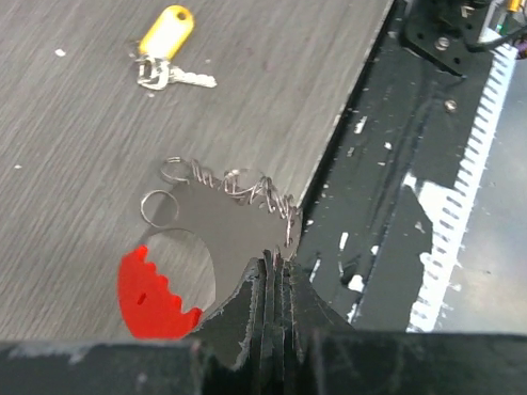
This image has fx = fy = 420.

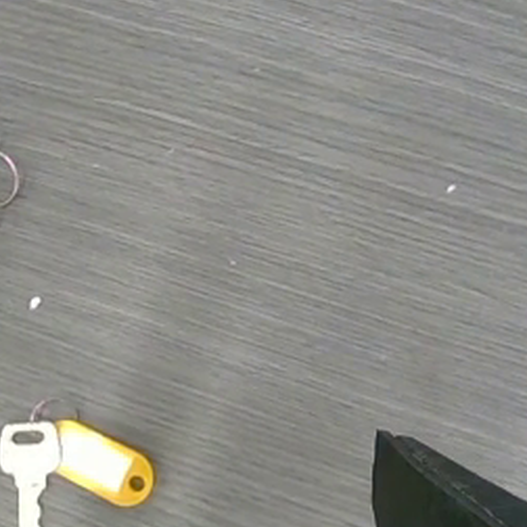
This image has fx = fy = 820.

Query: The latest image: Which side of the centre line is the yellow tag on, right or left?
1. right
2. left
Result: 2. left
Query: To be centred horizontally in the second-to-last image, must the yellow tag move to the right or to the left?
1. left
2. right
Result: 2. right
